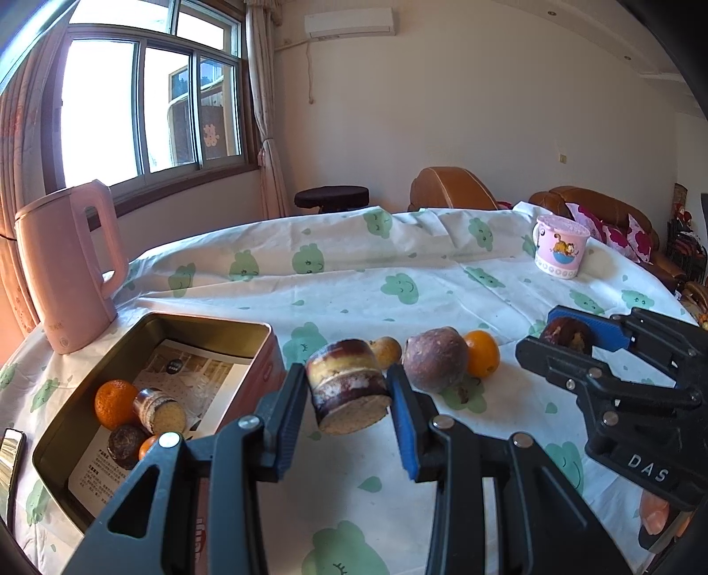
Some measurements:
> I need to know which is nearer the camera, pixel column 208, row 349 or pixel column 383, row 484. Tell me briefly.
Going with pixel column 383, row 484.
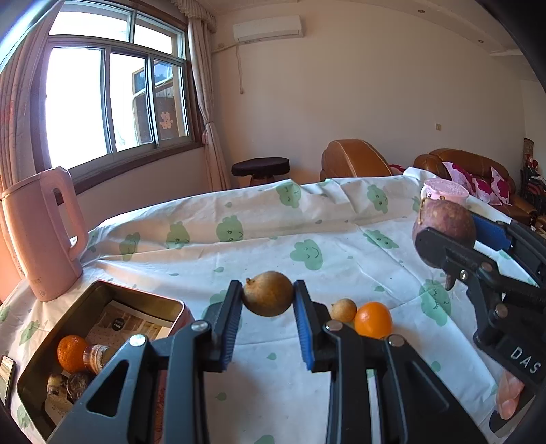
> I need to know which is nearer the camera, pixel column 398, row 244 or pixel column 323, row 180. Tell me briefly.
Going with pixel column 398, row 244.
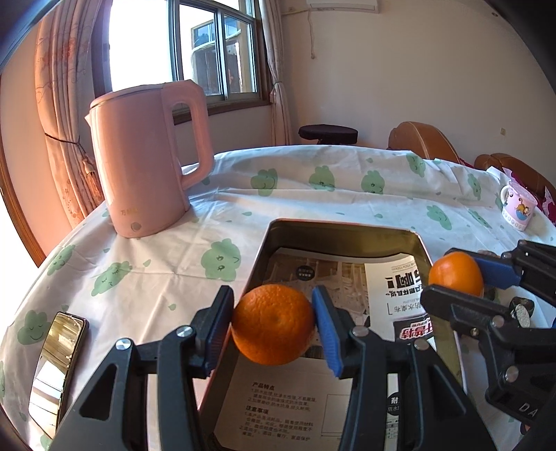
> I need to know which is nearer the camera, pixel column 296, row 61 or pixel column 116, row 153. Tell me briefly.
Going with pixel column 116, row 153.
